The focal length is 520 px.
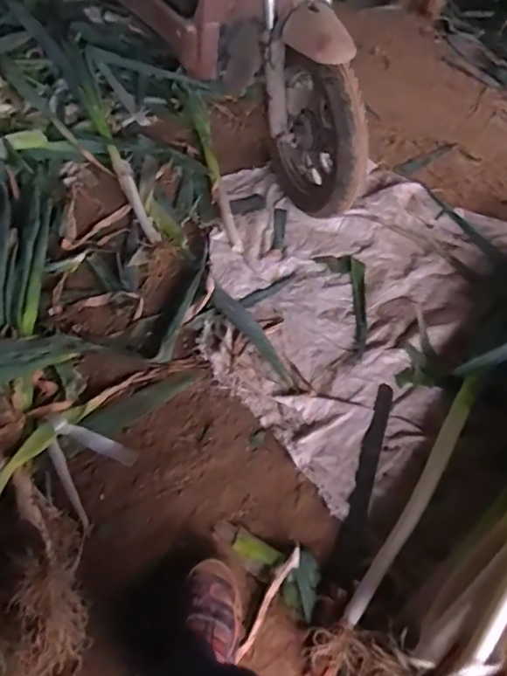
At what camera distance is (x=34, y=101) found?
123.5cm

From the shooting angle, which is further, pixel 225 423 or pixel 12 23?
pixel 12 23

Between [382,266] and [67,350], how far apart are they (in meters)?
0.645

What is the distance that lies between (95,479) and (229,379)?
0.272 m

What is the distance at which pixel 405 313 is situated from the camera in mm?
1032

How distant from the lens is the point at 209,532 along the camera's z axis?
2.536 feet

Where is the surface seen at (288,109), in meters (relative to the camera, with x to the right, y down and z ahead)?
(0.070, -0.466, 1.068)

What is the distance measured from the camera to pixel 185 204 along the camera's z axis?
1.178 metres

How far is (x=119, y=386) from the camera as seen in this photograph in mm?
909

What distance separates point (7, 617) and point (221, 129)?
117.9 cm

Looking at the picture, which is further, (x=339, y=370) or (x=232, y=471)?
(x=339, y=370)

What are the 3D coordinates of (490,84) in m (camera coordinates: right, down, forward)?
(0.692, -0.740, 1.527)

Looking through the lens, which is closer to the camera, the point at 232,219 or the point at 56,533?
the point at 56,533

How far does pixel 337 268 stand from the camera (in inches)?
43.74

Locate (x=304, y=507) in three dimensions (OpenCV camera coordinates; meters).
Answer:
(0.078, 0.259, 0.801)

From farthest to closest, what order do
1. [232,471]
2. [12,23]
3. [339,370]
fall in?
[12,23], [339,370], [232,471]

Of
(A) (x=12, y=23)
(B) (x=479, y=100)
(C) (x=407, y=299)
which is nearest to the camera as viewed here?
(C) (x=407, y=299)

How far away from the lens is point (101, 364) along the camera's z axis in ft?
3.067

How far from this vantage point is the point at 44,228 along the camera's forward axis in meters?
1.081

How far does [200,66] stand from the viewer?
44.78 inches

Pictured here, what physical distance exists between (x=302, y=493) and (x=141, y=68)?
1.174 m

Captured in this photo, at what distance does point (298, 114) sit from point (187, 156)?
0.302 metres

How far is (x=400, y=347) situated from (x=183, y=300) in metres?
0.422
